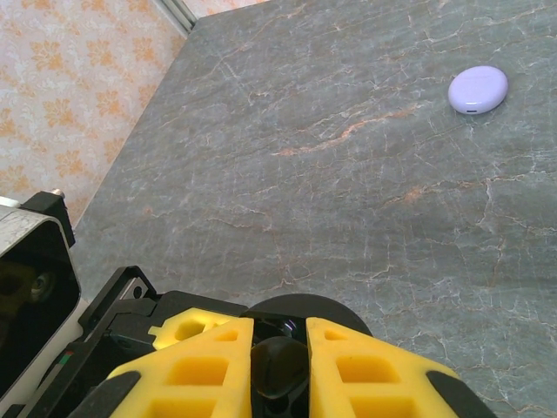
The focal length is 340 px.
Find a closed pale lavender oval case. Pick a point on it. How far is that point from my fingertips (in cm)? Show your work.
Where the fingertips would meet: at (283, 334), depth ≈ 9.3 cm
Closed pale lavender oval case: at (478, 89), depth ≈ 31.2 cm
Ahead = object depth - fingertip depth = 31.2 - 9.3 = 21.9 cm
Right of the fingertips ≈ 18.1 cm
Down from the fingertips ≈ -14.3 cm
Straight-line distance = √(ahead² + right² + down²) = √(21.9² + 18.1² + (-14.3)²) = 31.8 cm
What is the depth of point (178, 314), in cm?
13.5
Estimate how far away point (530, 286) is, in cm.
24.5
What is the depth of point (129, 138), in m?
0.641
